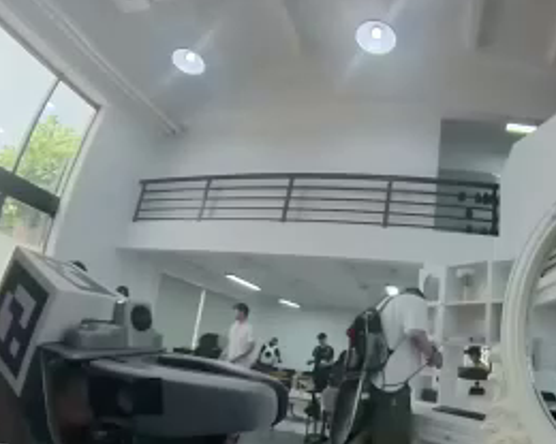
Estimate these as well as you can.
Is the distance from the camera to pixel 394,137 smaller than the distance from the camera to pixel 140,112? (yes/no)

yes

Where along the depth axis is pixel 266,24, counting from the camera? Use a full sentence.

Relative to the camera, pixel 266,24 sits at a depth of 4.44m.

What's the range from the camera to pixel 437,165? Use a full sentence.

In camera coordinates, pixel 437,165 has a depth of 4.26m.

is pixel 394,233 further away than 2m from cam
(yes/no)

yes

